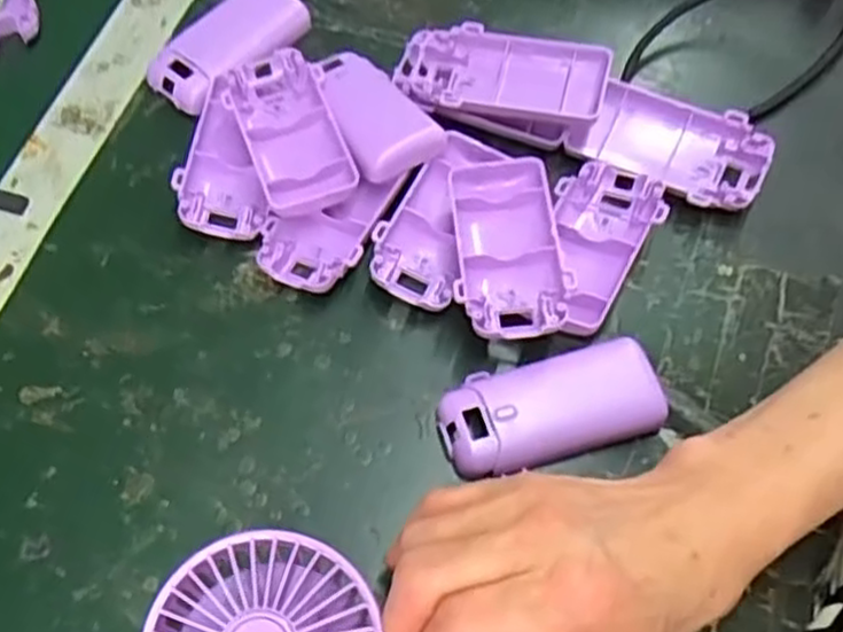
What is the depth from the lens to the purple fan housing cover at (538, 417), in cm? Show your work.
Edges: (440, 441), (659, 380)
Physical span across the line of sight ≈ 9.9 cm
Span in pixels = √((659 - 440)² + (441 - 380)²) = 227 px
Focal length ≈ 800 px
Distance from the camera = focal length · physical span / span in pixels = 800 · 9.9 / 227 = 34.9 cm
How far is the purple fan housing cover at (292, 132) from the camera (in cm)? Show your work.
Edges: (256, 63), (322, 210)
Physical span across the line of sight ≈ 8.1 cm
Span in pixels = √((322 - 256)² + (210 - 63)²) = 161 px
Distance from the camera = focal length · physical span / span in pixels = 800 · 8.1 / 161 = 40.2 cm
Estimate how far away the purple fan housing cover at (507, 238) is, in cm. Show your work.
Edges: (502, 159), (513, 341)
Physical span across the line of sight ≈ 8.3 cm
Span in pixels = √((513 - 502)² + (341 - 159)²) = 182 px
Distance from the camera = focal length · physical span / span in pixels = 800 · 8.3 / 182 = 36.5 cm
